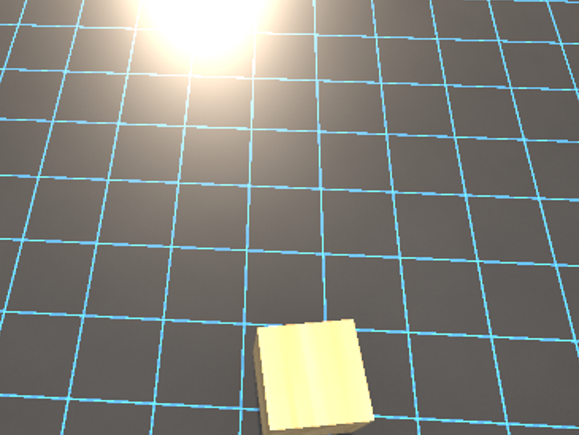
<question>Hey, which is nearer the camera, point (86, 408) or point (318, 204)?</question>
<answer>point (86, 408)</answer>
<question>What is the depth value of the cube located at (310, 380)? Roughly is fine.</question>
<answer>0.13 m</answer>
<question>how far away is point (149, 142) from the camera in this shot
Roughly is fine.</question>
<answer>0.19 m</answer>
